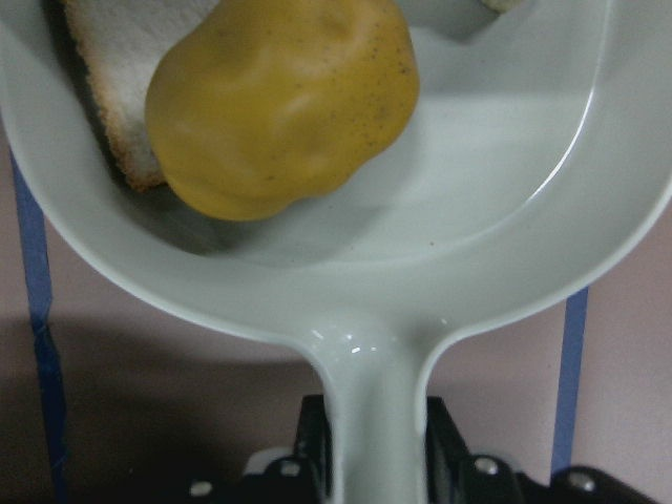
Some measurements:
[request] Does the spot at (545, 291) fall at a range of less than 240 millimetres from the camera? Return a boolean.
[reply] true
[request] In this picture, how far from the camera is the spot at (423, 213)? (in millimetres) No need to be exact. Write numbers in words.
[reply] one hundred ninety-four millimetres
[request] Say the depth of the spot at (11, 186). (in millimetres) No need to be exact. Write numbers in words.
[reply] one hundred ninety-nine millimetres
